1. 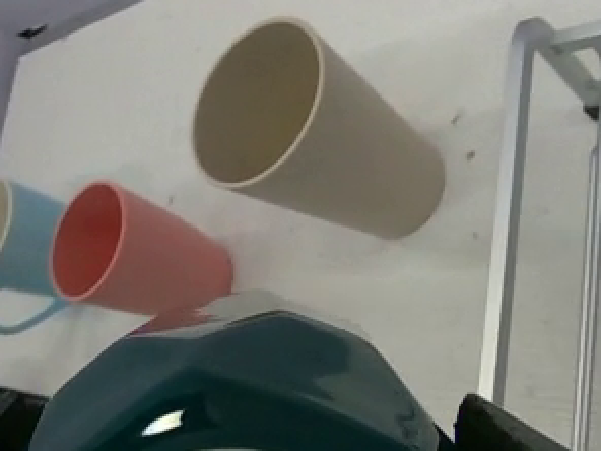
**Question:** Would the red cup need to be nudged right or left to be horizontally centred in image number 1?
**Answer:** right

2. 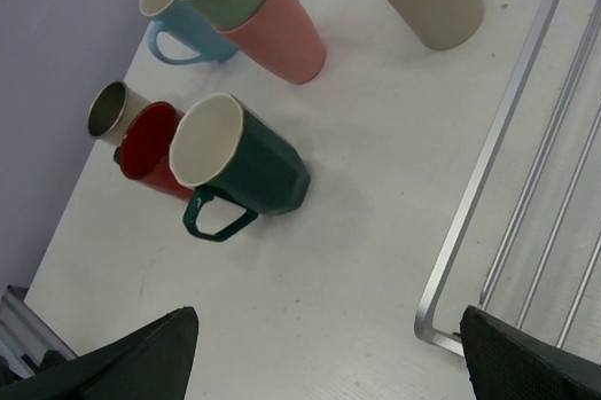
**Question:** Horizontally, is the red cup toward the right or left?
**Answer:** left

